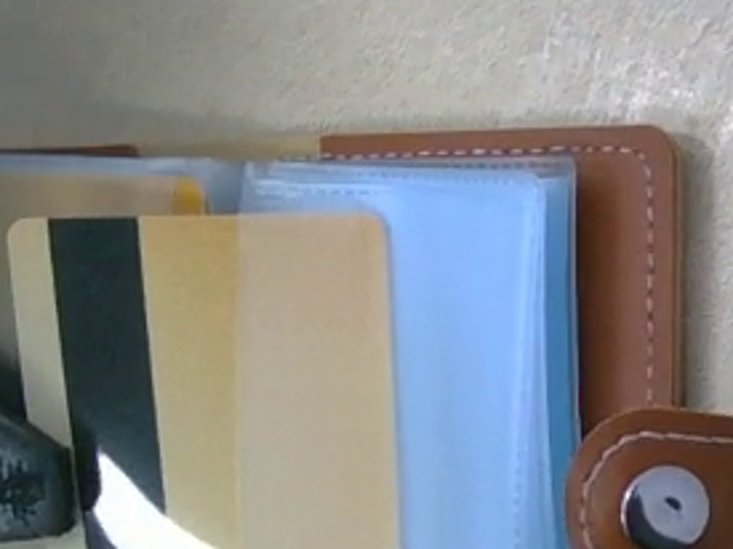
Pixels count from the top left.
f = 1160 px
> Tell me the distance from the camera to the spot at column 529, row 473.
154 millimetres
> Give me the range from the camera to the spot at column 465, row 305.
160 millimetres
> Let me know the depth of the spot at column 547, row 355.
152 millimetres
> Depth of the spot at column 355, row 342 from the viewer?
169 millimetres
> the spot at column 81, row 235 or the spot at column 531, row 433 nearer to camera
the spot at column 531, row 433
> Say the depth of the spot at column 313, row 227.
172 millimetres
